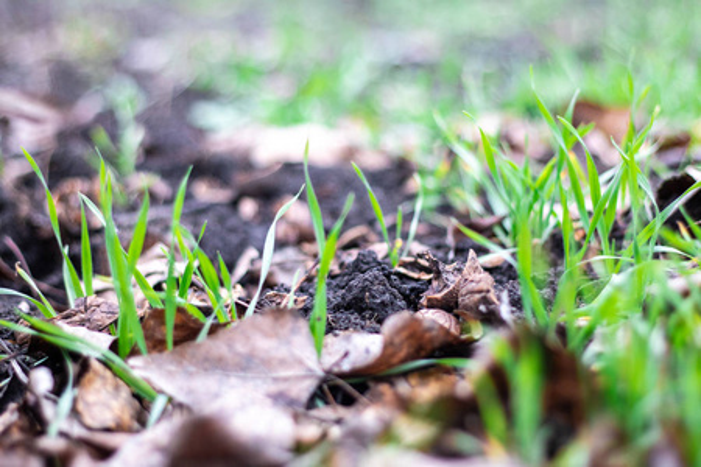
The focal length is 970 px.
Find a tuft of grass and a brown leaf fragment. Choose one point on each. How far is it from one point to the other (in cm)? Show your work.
Tuft of grass: pixel (323, 276), depth: about 38.8 cm
Brown leaf fragment: pixel (240, 365), depth: about 37.8 cm
Difference across the image: about 4.6 cm
Depth difference = 38.8 - 37.8 = 1.0 cm
Total distance = sqrt(difference across the image^2 + depth difference^2) = sqrt(4.6^2 + 1.0^2) = 4.7 cm
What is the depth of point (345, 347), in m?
0.388
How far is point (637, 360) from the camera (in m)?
0.309
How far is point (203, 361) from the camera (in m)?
0.376
